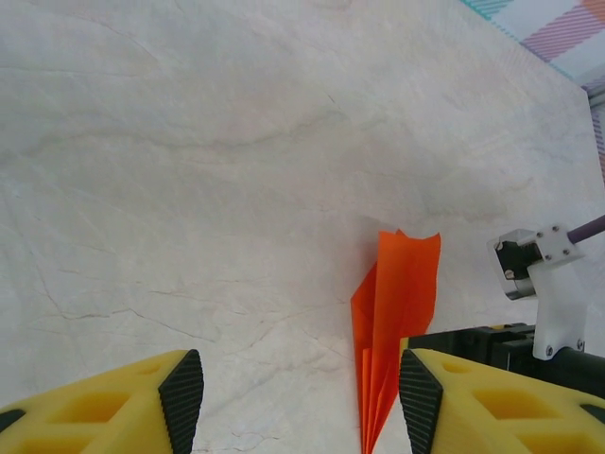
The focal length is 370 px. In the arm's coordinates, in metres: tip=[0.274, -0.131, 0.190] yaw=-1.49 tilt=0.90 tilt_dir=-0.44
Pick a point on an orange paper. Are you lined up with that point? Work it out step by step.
Orange paper: at (393, 300)
Where the gripper would land if lowered vertically: (154, 351)
Gap right in the picture: about 0.198 m
Gap up in the picture: about 0.039 m
Picture right, in the arm's axes = (cos(yaw), sin(yaw)) = (cos(-1.49), sin(-1.49)) = (0.081, -0.997)
Picture up, in the arm's axes = (-sin(yaw), cos(yaw)) = (0.997, 0.081)
Move = gap right * picture right + gap up * picture up = 0.198 * (0.081, -0.997) + 0.039 * (0.997, 0.081) = (0.055, -0.194) m
Target = tip + move = (0.274, -0.131) + (0.055, -0.194) = (0.329, -0.325) m
Length of the move = sqrt(0.055^2 + (-0.194)^2) = 0.202 m
Lined up (within 0.02 m)? 0.202 >= 0.02, so no
